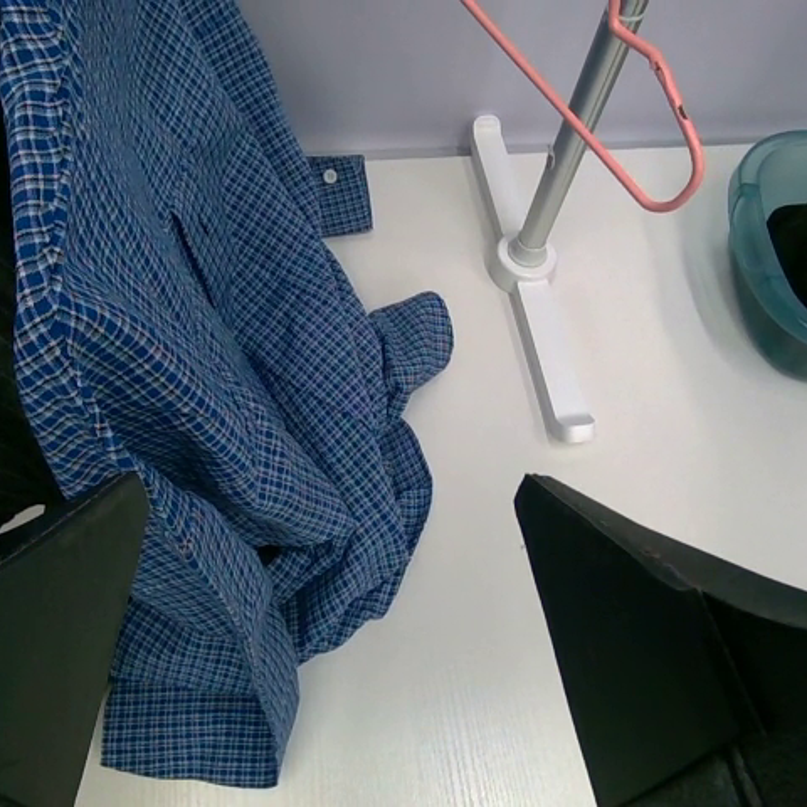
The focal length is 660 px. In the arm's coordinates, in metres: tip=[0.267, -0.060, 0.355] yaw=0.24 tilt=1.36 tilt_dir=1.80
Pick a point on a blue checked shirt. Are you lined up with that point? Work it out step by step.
Blue checked shirt: at (256, 332)
Where the gripper would land if lowered straight down: (327, 674)
Gap right in the image ≈ -0.052 m
Gap up in the image ≈ 0.208 m
Image right, in the arm's axes = (cos(yaw), sin(yaw)) = (cos(0.24), sin(0.24)) = (0.971, 0.238)
Image up, in the arm's axes = (-sin(yaw), cos(yaw)) = (-0.238, 0.971)
Move = gap right × image right + gap up × image up = -0.052 × (0.971, 0.238) + 0.208 × (-0.238, 0.971) = (-0.100, 0.190) m
Target = tip + move = (0.267, -0.060) + (-0.100, 0.190) = (0.167, 0.130) m
Distance to move = √((-0.100)² + 0.190²) = 0.215 m
Lined up (within 0.02 m)? 0.215 ≥ 0.02, so no
